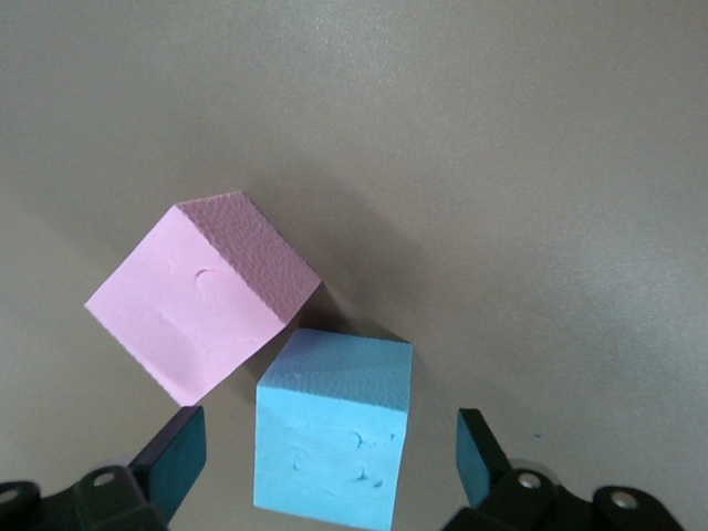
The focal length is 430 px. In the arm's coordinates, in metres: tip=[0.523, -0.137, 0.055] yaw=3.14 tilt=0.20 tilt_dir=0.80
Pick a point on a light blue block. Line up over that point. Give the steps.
Light blue block: at (333, 395)
Where the gripper would land: (332, 427)
Offset right in the picture ≈ 0.001 m
Offset up in the picture ≈ 0.012 m
Picture right, in the arm's axes = (cos(yaw), sin(yaw)) = (cos(3.14), sin(3.14)) = (-1.000, 0.002)
Picture up, in the arm's axes = (-sin(yaw), cos(yaw)) = (-0.002, -1.000)
Move = offset right · picture right + offset up · picture up = 0.001 · (-1.000, 0.002) + 0.012 · (-0.002, -1.000) = (-0.001, -0.012) m
Goal = tip + move = (0.523, -0.137) + (-0.001, -0.012) = (0.522, -0.149) m
Distance to move = √((-0.001)² + (-0.012)²) = 0.012 m
Already lined up (within 0.02 m)? 0.012 < 0.02, so yes
